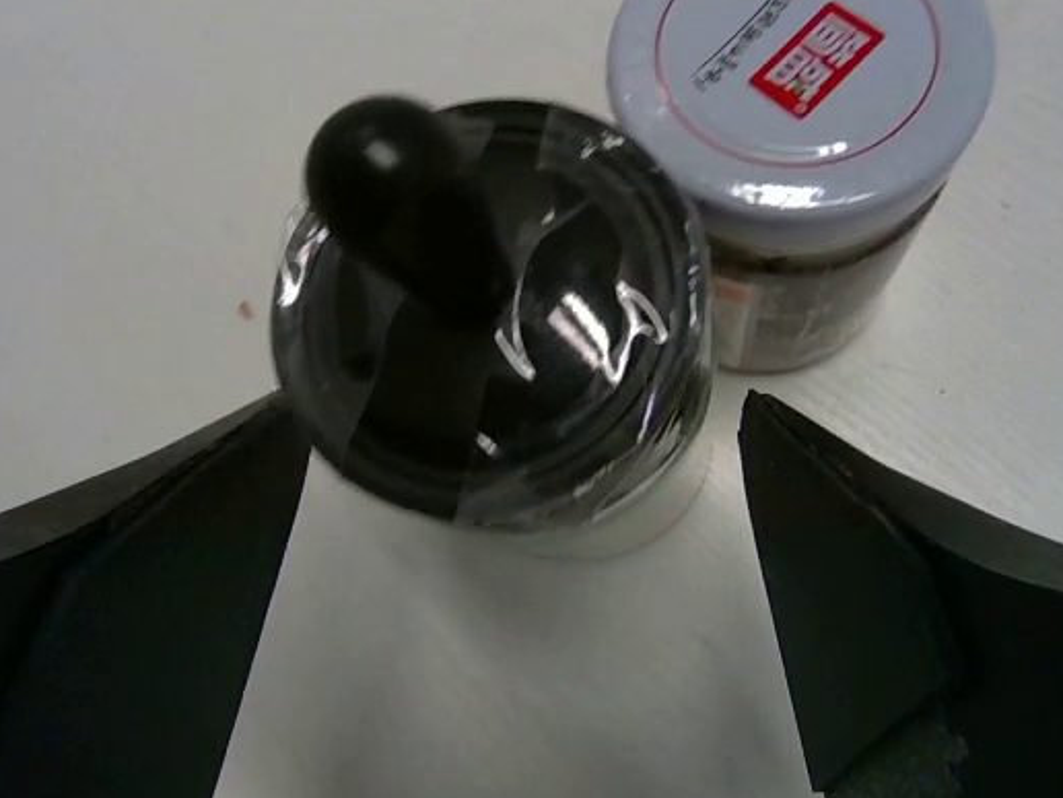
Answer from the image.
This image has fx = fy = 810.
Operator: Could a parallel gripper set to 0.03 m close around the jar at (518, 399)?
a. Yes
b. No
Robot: b
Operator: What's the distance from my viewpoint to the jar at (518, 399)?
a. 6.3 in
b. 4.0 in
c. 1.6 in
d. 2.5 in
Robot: b
